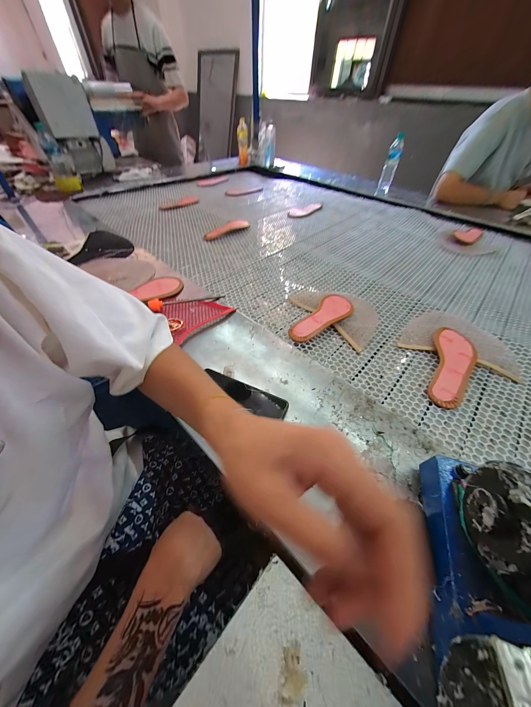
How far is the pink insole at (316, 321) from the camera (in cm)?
56.0
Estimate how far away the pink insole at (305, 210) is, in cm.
114.3
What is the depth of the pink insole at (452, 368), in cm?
48.1
